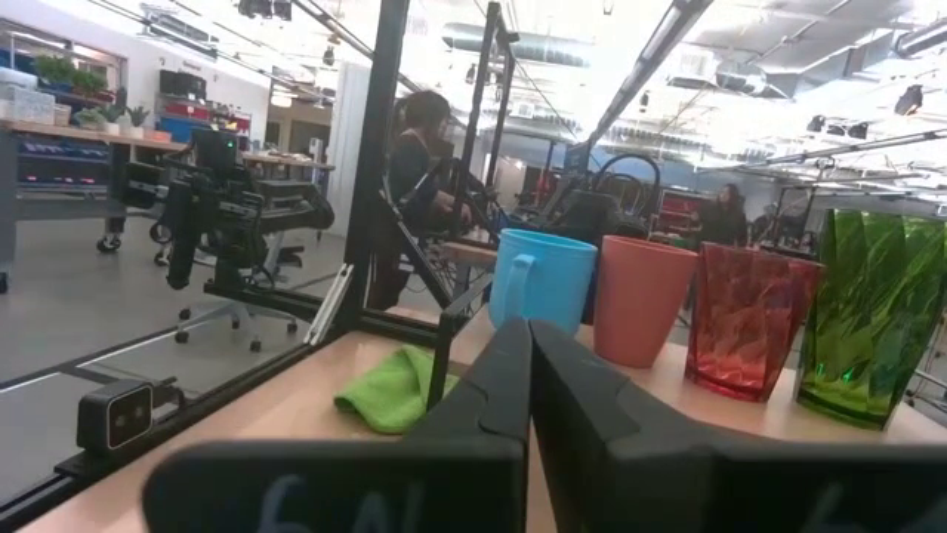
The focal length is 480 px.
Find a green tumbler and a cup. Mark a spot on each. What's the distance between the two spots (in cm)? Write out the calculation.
Green tumbler: at (879, 296), depth ≈ 35.1 cm
Cup: at (645, 268), depth ≈ 39.3 cm
Difference in the image plane ≈ 16.0 cm
Depth difference = 39.3 - 35.1 = 4.2 cm
Total distance = √(difference in the image plane² + depth difference²) = √(16.0² + 4.2²) = 16.5 cm
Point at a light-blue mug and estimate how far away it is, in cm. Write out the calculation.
Pixel: (543, 261)
Opposite edges: (495, 276), (586, 292)
Size in pixels = √((586 - 495)² + (292 - 276)²) = 92 px
Physical size ≈ 7.9 cm
Distance = focal length · physical size / size in pixels = 480 · 7.9 / 92 = 41.2 cm
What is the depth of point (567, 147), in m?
4.818
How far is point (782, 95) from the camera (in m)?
4.565
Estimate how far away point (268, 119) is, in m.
5.037
